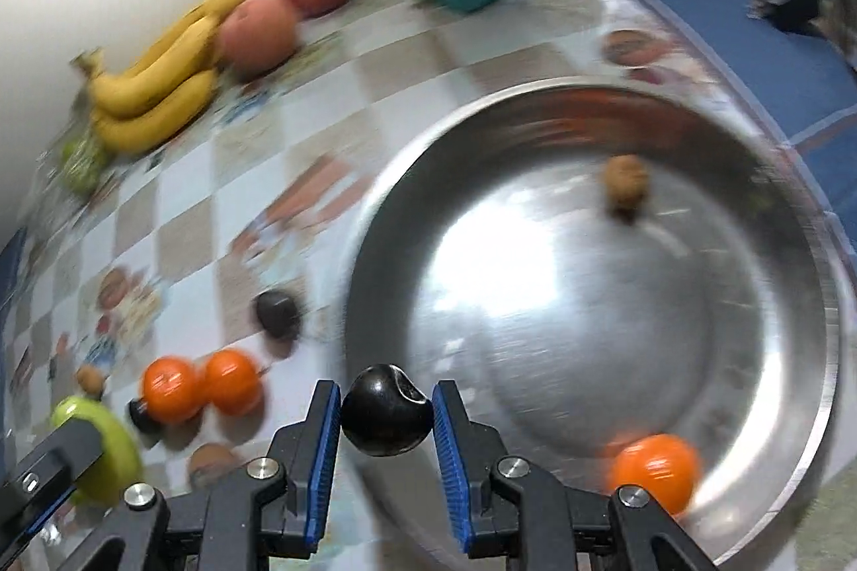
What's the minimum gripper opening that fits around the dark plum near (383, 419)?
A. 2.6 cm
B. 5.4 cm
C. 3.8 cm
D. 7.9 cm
A
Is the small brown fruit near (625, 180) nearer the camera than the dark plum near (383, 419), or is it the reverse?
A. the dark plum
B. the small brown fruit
A
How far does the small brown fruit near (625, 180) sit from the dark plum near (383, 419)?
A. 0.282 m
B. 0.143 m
B
